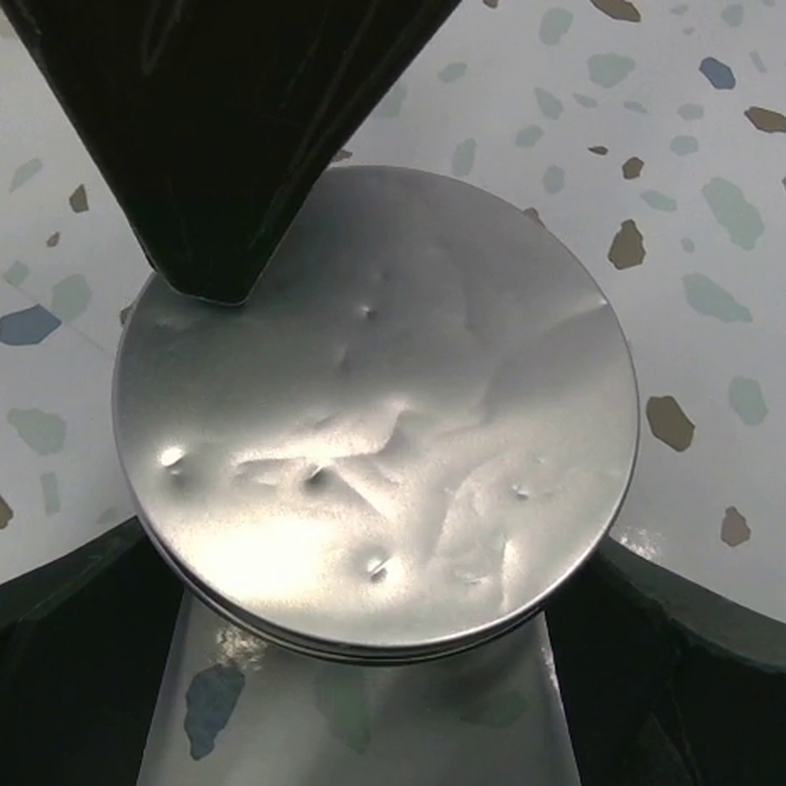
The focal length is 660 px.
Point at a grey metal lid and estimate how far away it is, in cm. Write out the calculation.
Location: (373, 456)
Edge pixels: (164, 554), (598, 290)
Span in pixels = sqrt((598 - 164)**2 + (554 - 290)**2) = 508 px
Real span ~ 7.9 cm
Distance = focal length * real span / span in pixels = 660 * 7.9 / 508 = 10.3 cm
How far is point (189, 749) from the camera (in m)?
0.14
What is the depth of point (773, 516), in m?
0.17
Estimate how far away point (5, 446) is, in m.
0.16
